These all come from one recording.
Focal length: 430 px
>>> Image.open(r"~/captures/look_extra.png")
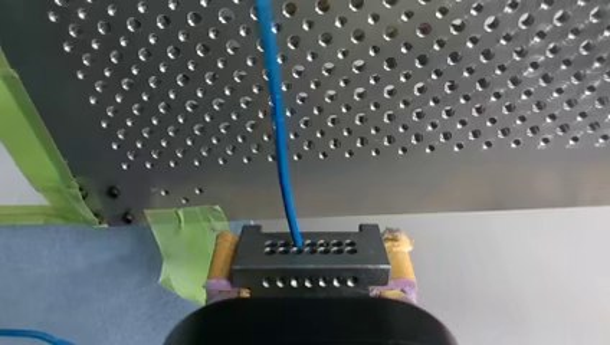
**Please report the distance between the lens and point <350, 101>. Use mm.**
301

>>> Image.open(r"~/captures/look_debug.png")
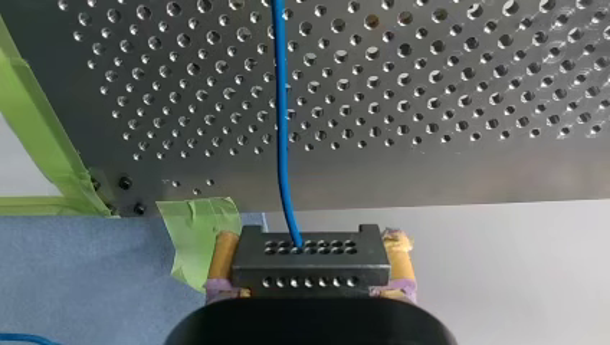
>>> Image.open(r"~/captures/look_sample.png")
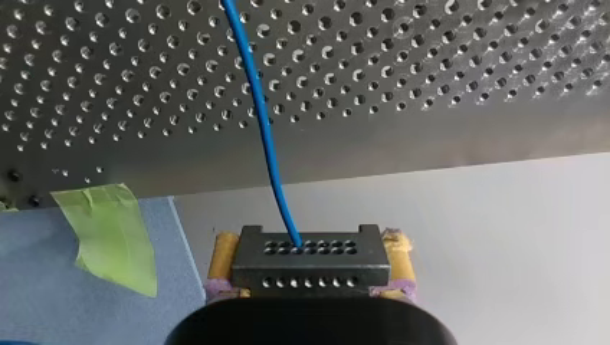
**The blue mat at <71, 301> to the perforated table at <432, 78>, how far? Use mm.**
445

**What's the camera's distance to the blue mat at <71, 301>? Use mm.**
486

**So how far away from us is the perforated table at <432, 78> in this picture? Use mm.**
308

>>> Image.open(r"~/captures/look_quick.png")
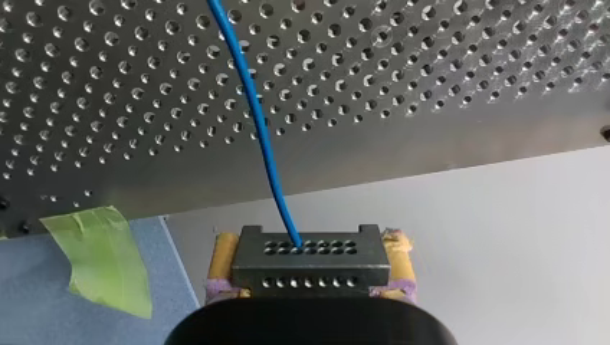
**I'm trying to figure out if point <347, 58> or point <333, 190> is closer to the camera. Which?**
point <347, 58>

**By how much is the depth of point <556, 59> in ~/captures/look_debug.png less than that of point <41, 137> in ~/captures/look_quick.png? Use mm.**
53

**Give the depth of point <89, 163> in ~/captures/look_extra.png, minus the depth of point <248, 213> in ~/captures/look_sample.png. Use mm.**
-78

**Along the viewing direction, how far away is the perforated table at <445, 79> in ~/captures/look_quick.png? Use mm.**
305

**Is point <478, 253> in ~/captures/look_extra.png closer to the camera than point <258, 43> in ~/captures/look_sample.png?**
no

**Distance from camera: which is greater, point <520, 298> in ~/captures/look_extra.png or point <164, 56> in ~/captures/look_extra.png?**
point <520, 298> in ~/captures/look_extra.png

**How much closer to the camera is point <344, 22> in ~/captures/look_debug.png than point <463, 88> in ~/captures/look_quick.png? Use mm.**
44

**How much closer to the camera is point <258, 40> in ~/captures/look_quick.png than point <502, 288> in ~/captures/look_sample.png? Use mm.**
226

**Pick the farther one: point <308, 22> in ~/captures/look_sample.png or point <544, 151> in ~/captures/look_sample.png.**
point <544, 151> in ~/captures/look_sample.png

